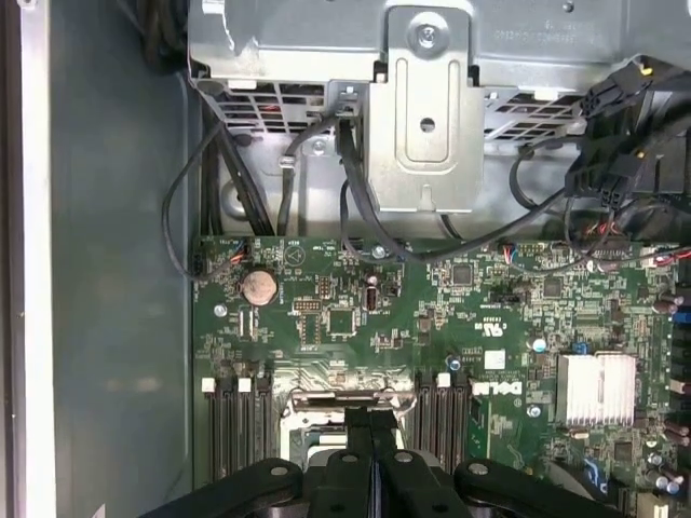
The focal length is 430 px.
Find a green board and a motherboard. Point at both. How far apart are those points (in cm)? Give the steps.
Green board: at (469, 310), depth ~ 26.7 cm
Motherboard: at (533, 372), depth ~ 27.0 cm
Offset in the image plane ~ 5.9 cm
Depth offset = 27.0 - 26.7 = 0.3 cm
Distance = sqrt(offset in the image plane**2 + depth offset**2) = sqrt(5.9**2 + 0.3**2) = 5.9 cm
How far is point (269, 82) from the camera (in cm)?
17.9
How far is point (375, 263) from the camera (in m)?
0.262
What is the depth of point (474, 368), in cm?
26.8
